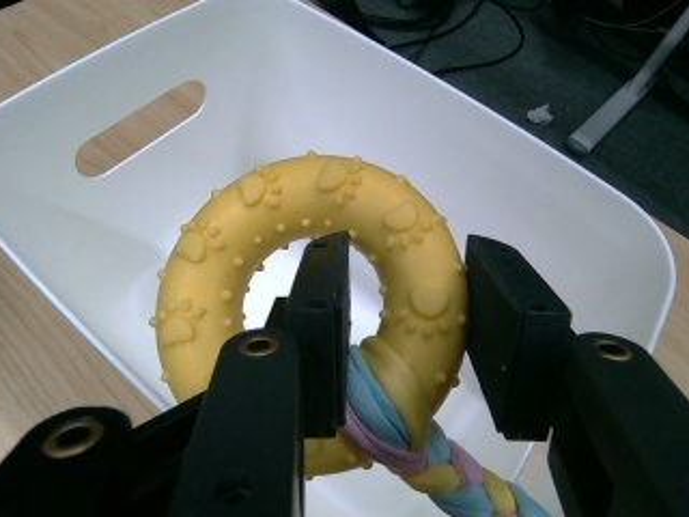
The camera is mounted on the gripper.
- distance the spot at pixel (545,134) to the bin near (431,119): 123.2 cm
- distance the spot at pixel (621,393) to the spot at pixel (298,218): 7.1 cm
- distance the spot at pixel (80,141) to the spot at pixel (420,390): 21.8 cm
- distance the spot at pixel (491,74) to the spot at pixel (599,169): 43.8 cm
